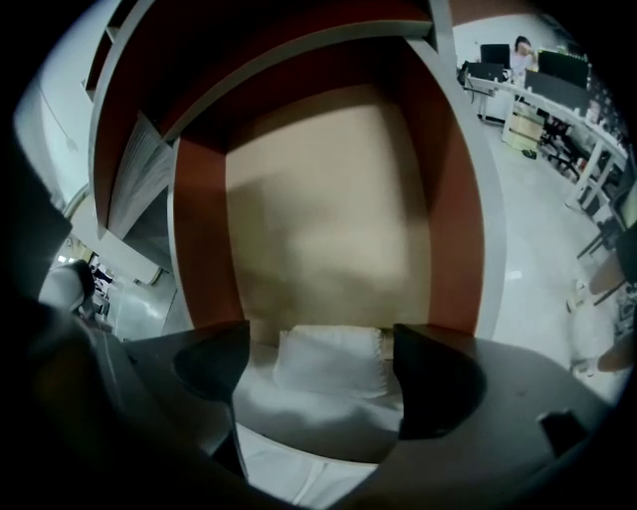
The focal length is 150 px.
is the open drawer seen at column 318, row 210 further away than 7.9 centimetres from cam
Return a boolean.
true
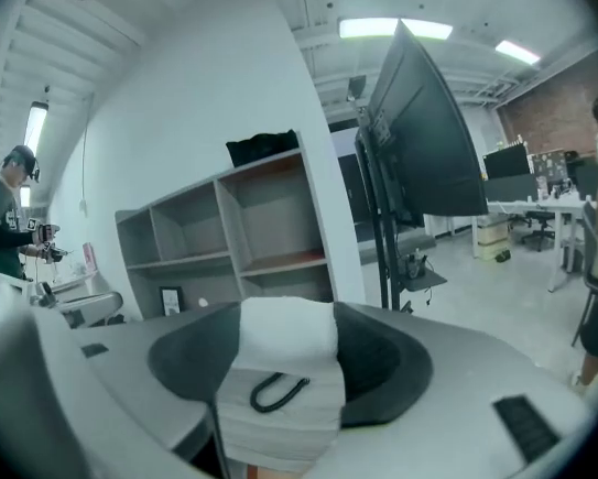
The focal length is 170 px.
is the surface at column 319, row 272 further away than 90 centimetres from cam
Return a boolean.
false
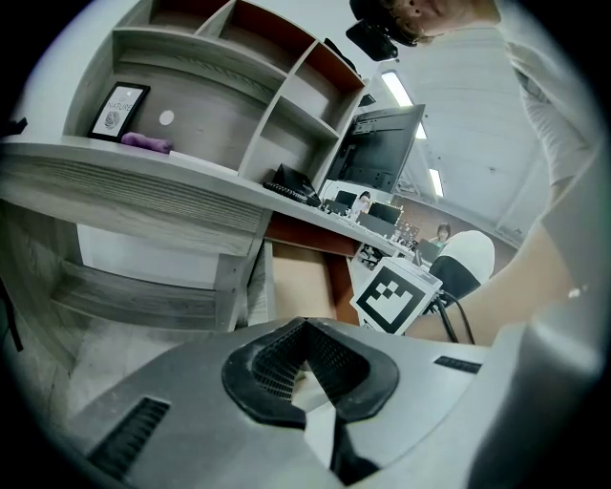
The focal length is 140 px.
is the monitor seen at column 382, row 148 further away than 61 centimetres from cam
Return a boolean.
true
